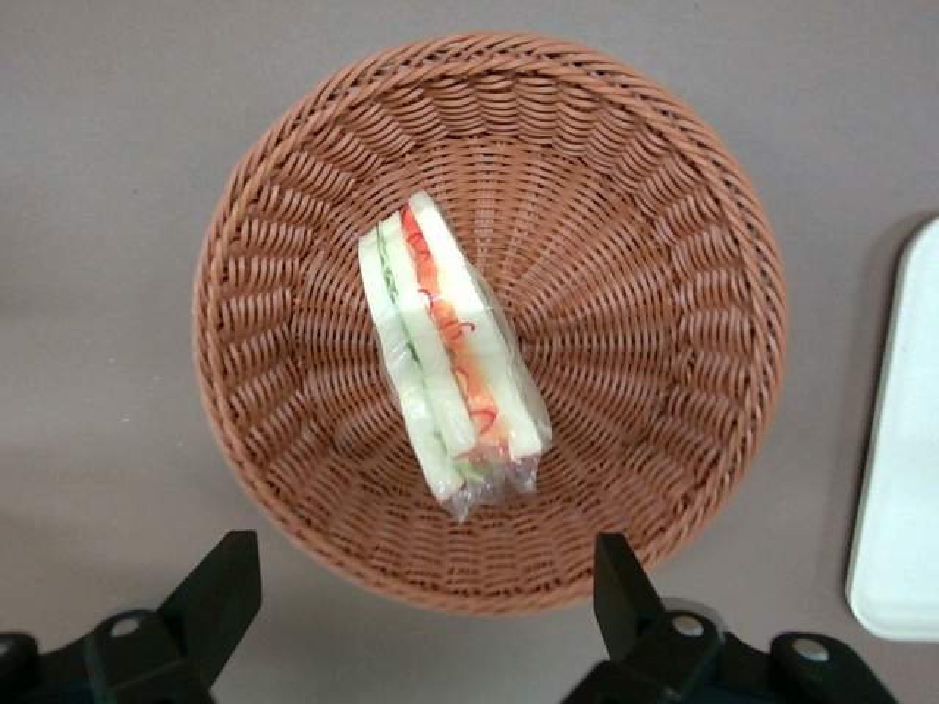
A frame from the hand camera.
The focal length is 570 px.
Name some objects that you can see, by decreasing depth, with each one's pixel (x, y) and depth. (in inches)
white plastic tray: [892, 584], 14.2 in
brown wicker basket: [634, 264], 12.1 in
wrapped sandwich: [477, 423], 8.7 in

